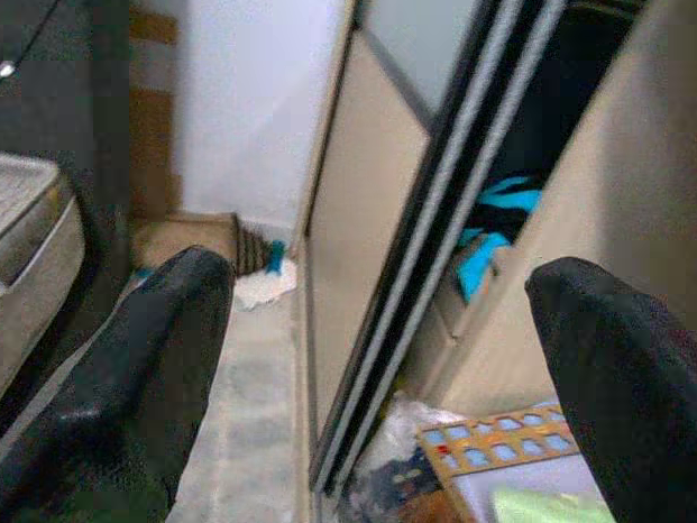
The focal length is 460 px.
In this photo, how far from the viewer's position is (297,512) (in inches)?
33.40

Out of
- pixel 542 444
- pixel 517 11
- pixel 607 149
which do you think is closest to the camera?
pixel 517 11

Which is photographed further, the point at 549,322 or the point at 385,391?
the point at 385,391

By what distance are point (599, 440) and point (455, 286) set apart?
0.609m

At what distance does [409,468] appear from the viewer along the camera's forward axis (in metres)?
0.644

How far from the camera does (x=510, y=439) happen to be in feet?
2.000

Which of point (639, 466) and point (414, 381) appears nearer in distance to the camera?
point (639, 466)

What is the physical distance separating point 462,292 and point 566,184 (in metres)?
0.216

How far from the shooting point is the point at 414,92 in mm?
608

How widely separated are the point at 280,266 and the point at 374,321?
0.873m

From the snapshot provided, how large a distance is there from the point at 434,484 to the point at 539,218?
36.8 centimetres

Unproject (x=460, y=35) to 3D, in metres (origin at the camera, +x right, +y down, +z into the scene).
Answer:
(0.122, -0.246, 0.491)

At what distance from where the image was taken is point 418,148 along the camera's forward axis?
0.564 m

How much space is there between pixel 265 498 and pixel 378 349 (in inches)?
18.47

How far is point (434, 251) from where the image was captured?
0.514 meters

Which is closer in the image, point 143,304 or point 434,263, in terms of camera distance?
point 143,304

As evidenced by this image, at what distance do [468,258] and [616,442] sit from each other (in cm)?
57.2

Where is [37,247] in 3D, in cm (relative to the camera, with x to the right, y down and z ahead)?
(-51.6, -2.3, 75.1)

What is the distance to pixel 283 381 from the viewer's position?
3.588 feet

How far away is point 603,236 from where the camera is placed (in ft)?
1.736

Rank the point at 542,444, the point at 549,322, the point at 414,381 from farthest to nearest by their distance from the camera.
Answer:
the point at 414,381 → the point at 542,444 → the point at 549,322

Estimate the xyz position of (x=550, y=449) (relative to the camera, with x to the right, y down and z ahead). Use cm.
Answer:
(26.2, 24.3, 59.6)

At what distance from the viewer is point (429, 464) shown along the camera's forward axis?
2.080 feet
